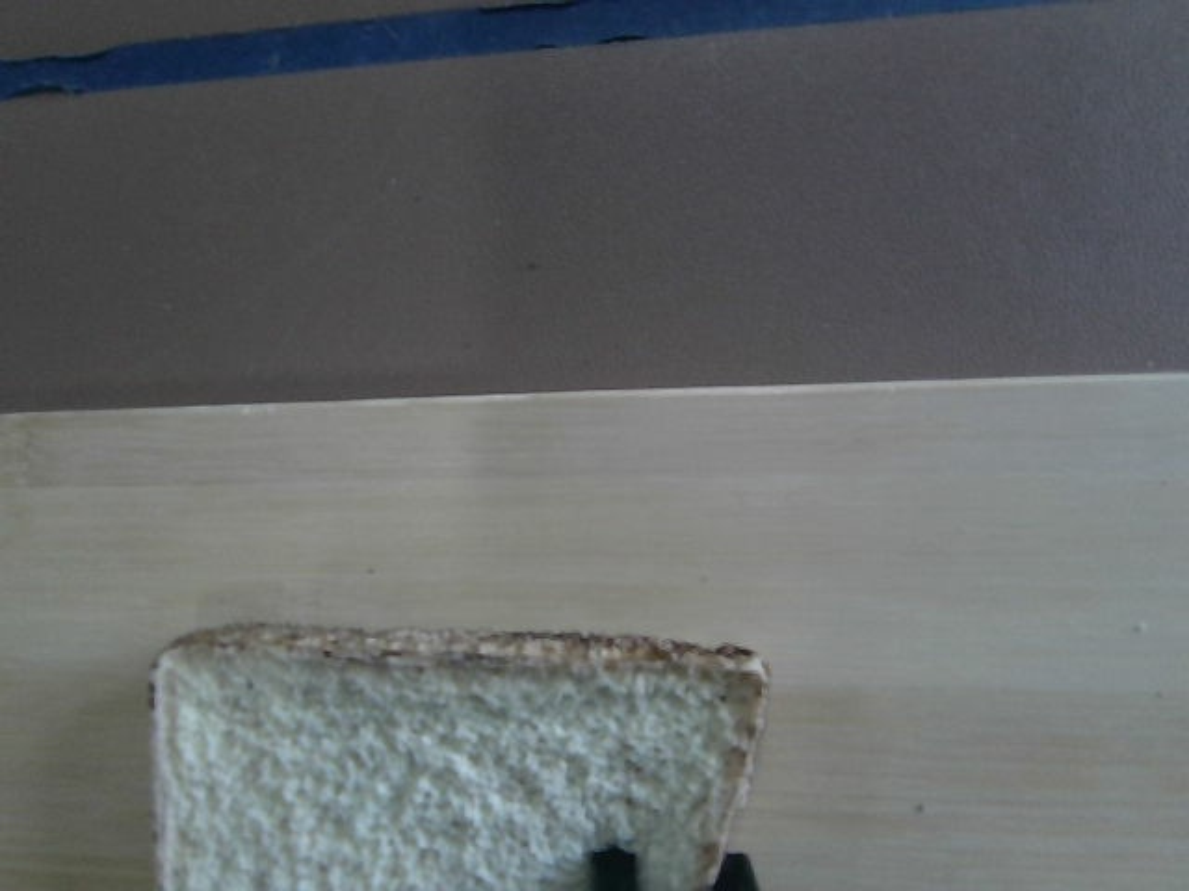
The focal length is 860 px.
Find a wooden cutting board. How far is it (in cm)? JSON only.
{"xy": [952, 561], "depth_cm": 15.5}
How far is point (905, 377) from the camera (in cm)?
16.7
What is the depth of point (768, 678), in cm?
15.4
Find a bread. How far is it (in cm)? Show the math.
Position in the image: (331, 760)
Edge pixels: (155, 758), (751, 758)
Span in the image = 751 − 155 = 596 px
True span ≈ 10.9 cm
Distance from the camera = focal length × true span / span in the image = 860 × 10.9 / 596 = 15.7 cm
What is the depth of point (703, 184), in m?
0.175
